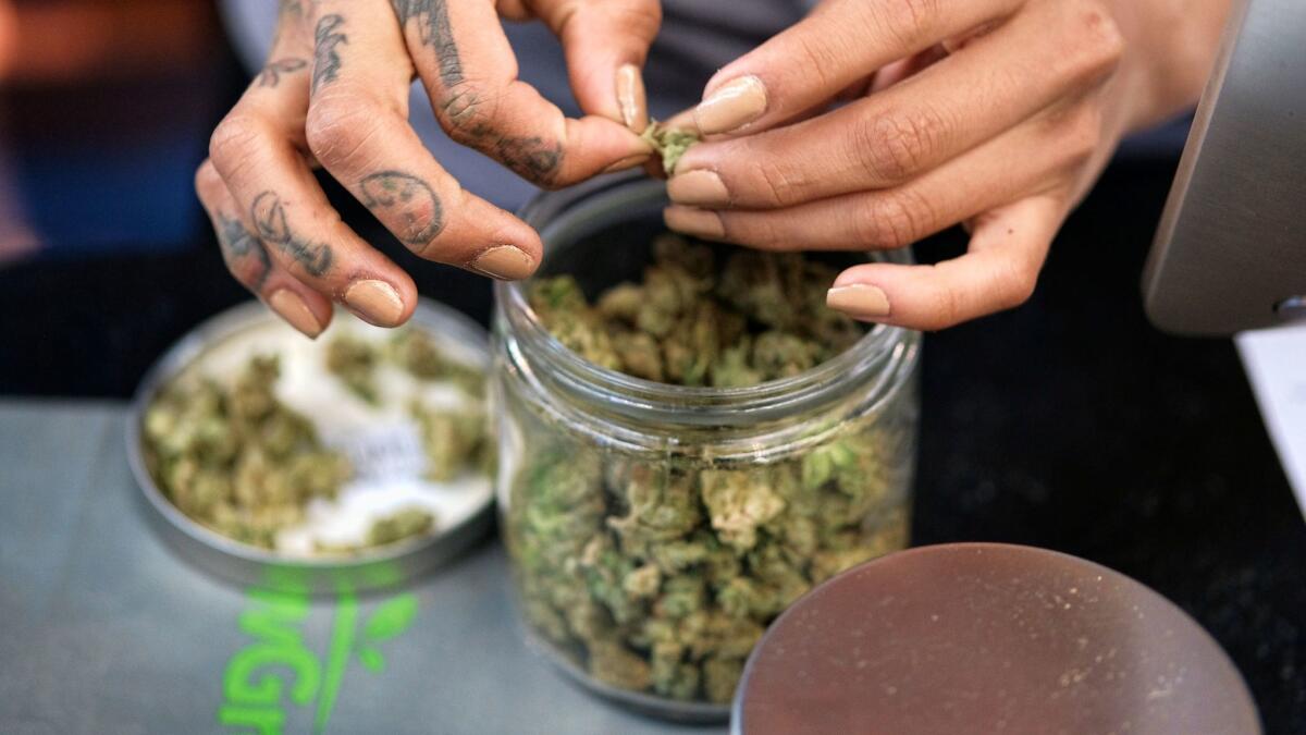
farther from camera: the clear glass jar rim than the point at (1286,586)?
No.
How much distance separates the camera from the glass jar?
It's about 39.9 centimetres away.
What's the depth of the metal jar lid near (275,561) in this frame?
Its depth is about 45.3 centimetres.
Assess if the point at (185,575) is at a larger distance from the camera than the round silver lid near (987,654).
Yes.
